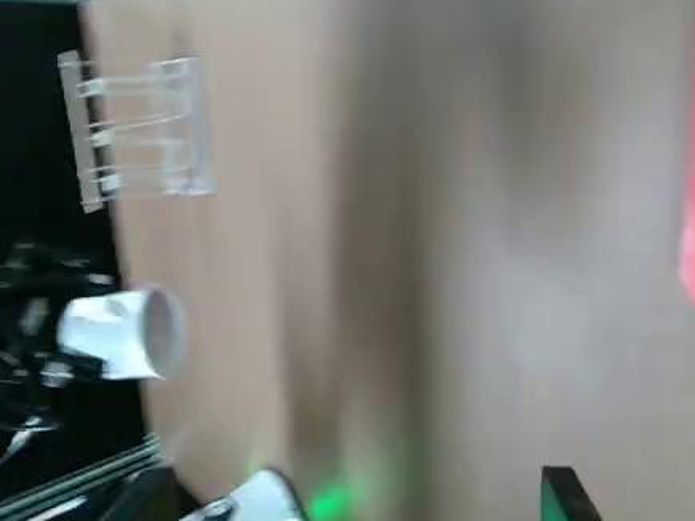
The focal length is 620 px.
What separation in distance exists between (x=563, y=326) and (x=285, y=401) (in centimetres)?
59.0

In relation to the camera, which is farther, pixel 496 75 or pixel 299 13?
pixel 299 13

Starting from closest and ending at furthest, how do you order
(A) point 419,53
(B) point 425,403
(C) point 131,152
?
(A) point 419,53, (B) point 425,403, (C) point 131,152

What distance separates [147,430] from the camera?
66.38 inches

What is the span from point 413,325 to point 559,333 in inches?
8.20

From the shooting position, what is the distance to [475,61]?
0.59m

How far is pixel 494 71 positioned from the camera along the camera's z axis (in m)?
0.57

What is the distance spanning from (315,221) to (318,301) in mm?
119

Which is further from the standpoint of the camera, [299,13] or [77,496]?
[77,496]

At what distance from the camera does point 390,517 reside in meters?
0.87

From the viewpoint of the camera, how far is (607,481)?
56.6cm

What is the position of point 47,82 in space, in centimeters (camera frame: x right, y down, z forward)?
(-66.1, -39.5, 141.7)

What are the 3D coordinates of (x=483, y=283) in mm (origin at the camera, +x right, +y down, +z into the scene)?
(144, 24, 641)

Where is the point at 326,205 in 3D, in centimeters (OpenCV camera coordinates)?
(-2.6, -7.4, 83.2)

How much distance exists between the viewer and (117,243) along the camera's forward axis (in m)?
1.56

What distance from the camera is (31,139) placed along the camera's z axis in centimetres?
141.4

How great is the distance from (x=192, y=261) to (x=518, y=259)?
0.78 meters

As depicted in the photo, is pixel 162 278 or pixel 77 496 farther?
pixel 77 496

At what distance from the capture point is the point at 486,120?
593mm

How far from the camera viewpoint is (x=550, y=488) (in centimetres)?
12.7

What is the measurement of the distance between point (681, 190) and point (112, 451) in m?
1.57

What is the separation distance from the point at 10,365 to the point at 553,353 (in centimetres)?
46.9

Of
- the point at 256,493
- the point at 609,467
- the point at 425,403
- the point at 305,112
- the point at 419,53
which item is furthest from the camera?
the point at 256,493
